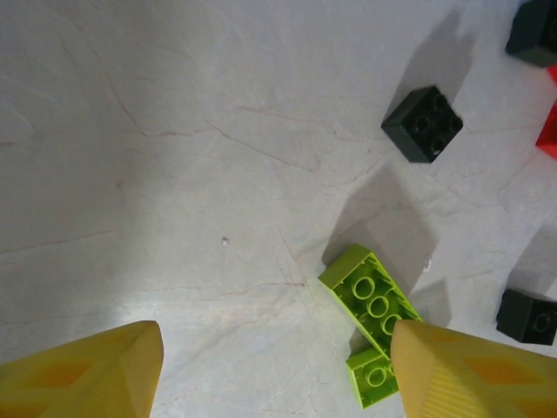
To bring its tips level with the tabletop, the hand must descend 4.0 inches.
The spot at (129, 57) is 0.0 inches above the tabletop.
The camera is 7.2 inches above the tabletop.
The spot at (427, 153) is 0.8 inches above the tabletop.
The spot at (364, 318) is 0.7 inches above the tabletop.
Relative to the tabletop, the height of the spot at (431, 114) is 0.8 inches.
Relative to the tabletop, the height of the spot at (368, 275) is 0.6 inches.
